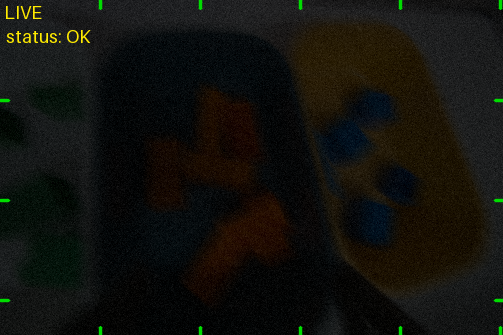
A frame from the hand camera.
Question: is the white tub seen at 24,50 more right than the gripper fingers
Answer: No

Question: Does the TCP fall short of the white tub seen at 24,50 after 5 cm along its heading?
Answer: Yes

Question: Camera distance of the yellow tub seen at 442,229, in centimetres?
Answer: 20.8 cm

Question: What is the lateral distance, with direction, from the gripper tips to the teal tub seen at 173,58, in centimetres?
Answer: 6.1 cm to the left

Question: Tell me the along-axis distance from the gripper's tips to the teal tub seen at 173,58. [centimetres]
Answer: 14.7 cm

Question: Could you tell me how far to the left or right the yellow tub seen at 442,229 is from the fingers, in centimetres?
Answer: 22.0 cm to the right

